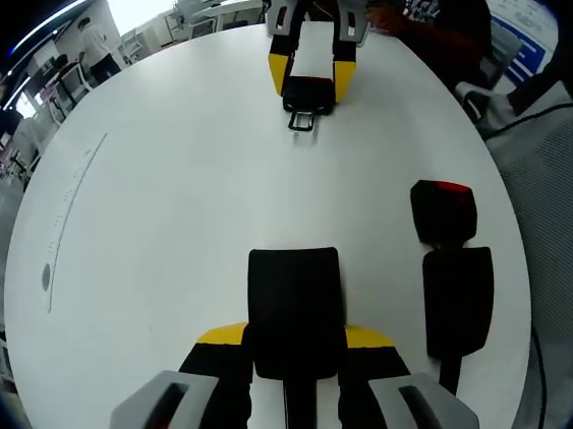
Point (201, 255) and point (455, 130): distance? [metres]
0.304 metres.
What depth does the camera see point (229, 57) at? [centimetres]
30.5 centimetres.
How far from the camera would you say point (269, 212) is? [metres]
0.160 metres.
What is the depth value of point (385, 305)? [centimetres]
12.4 centimetres.
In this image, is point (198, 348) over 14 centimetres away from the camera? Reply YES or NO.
NO.
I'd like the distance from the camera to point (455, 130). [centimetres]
19.0 centimetres.
